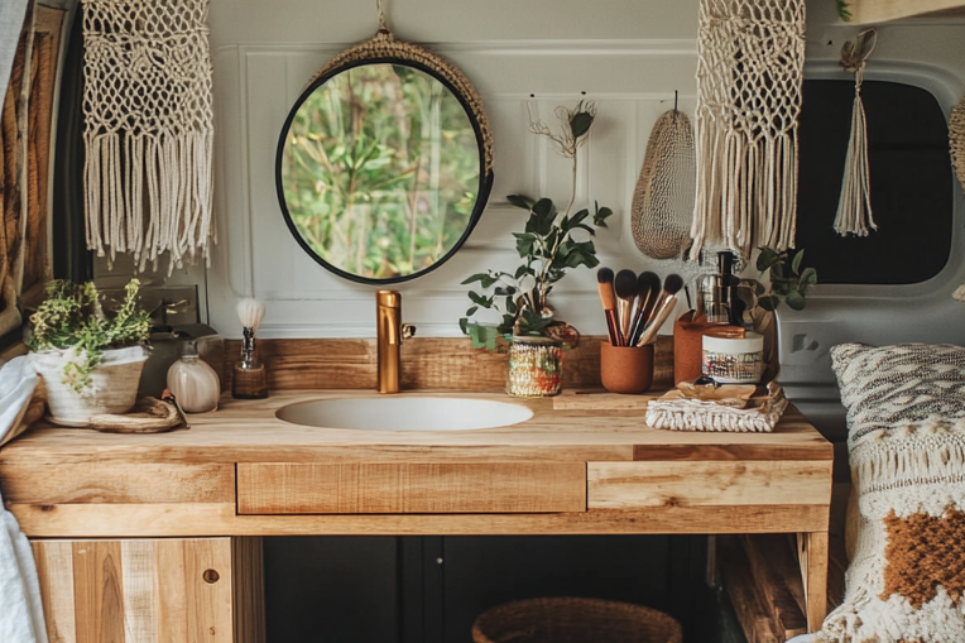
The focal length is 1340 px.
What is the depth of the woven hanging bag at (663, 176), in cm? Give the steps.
Edge pixels: (676, 92), (653, 258)
Actual size across the view ≈ 35.5 cm
Size in pixels = √((676 - 653)² + (258 - 92)²) = 168 px
Distance = focal length · actual size / size in pixels = 1340 · 35.5 / 168 = 283.2 cm
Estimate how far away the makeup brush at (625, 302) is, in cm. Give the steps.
Edge pixels: (627, 268), (626, 344)
Actual size across the view ≈ 15.6 cm
Size in pixels = √((627 - 626)² + (344 - 268)²) = 76 px
Distance = focal length · actual size / size in pixels = 1340 · 15.6 / 76 = 275.1 cm
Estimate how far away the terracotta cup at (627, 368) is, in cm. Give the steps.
Edge pixels: (600, 367), (653, 367)
Actual size across the view ≈ 11.0 cm
Size in pixels = 653 - 600 = 53 px
Distance = focal length · actual size / size in pixels = 1340 · 11.0 / 53 = 278.1 cm
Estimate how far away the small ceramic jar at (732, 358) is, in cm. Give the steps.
Edge pixels: (702, 358), (763, 358)
Actual size across the view ≈ 11.5 cm
Size in pixels = 763 - 702 = 61 px
Distance = focal length · actual size / size in pixels = 1340 · 11.5 / 61 = 252.6 cm
